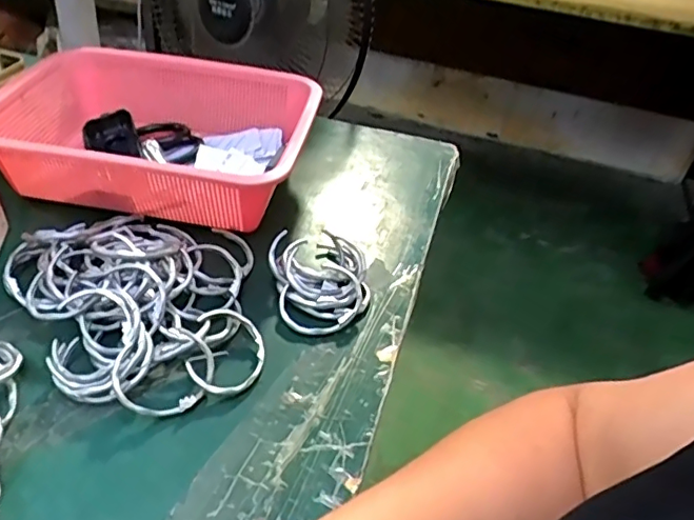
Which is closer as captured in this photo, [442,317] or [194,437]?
[194,437]

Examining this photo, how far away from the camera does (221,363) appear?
1.383ft

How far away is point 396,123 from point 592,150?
71.9 centimetres

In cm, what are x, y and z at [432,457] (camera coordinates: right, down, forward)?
(4.4, 10.2, 30.7)

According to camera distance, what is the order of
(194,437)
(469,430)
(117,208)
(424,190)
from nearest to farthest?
(469,430)
(194,437)
(117,208)
(424,190)

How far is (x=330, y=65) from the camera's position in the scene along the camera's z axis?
29.64 inches

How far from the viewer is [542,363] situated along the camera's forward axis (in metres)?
1.50

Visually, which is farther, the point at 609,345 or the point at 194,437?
the point at 609,345

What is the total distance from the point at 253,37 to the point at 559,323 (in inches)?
45.33

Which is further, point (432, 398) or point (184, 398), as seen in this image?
point (432, 398)

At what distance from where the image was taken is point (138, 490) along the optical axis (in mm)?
346

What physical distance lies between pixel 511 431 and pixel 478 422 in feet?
0.06

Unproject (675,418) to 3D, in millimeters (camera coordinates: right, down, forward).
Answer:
(141, 68, 262)

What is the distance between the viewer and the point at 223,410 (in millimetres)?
394

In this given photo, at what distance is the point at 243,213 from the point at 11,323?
204 mm

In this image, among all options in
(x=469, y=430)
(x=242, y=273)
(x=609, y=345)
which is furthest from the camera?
(x=609, y=345)

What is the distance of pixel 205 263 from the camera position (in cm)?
48.9

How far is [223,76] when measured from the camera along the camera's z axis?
634 millimetres

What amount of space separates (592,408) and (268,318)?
0.812ft

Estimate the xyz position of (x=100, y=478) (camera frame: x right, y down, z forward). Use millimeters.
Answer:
(-151, 134, 350)

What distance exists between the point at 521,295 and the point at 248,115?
3.793ft

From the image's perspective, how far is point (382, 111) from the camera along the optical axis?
7.314 feet

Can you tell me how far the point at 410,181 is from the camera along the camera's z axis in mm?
635
